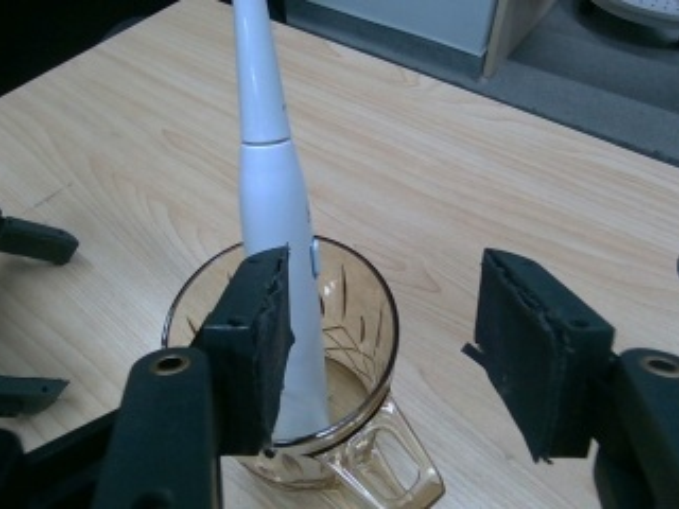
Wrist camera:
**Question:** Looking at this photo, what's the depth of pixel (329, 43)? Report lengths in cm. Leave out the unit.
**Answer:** 44.0

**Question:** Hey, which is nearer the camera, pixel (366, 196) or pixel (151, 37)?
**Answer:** pixel (366, 196)

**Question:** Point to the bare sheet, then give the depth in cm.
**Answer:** not in frame

